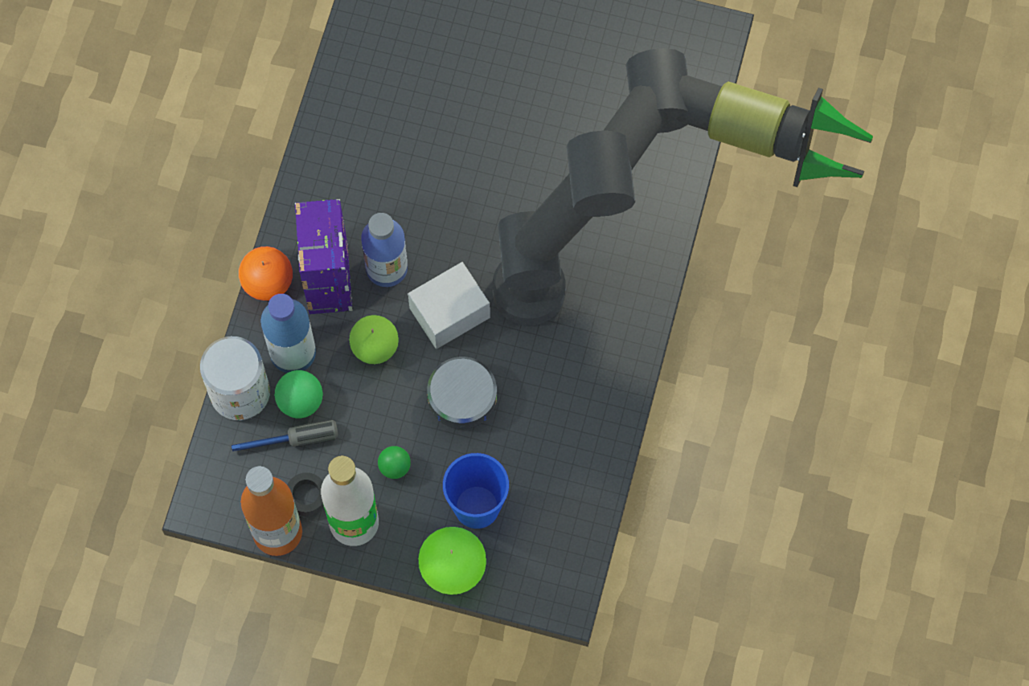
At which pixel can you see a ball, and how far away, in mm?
(394, 462), 3002 mm

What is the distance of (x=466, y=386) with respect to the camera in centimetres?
303.8

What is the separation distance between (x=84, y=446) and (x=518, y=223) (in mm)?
1189

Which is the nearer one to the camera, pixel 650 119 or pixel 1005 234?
pixel 650 119

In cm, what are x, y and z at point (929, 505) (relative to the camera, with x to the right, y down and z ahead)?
(64.3, 25.2, 385.7)

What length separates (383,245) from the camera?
3.01 metres

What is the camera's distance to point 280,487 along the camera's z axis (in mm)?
2859

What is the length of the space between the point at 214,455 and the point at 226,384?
126 millimetres

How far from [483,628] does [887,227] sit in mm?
922

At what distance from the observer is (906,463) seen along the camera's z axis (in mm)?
3879

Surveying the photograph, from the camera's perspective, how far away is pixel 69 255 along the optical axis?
3.99 m

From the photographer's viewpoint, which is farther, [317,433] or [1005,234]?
[1005,234]

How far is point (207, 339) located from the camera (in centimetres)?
394.5

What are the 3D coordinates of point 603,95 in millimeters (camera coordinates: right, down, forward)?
(114, -319, 3204)

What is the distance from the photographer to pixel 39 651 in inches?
148.84

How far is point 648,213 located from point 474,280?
25.1cm

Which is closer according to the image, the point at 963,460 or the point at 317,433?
the point at 317,433

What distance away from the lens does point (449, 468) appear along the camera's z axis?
2938 millimetres
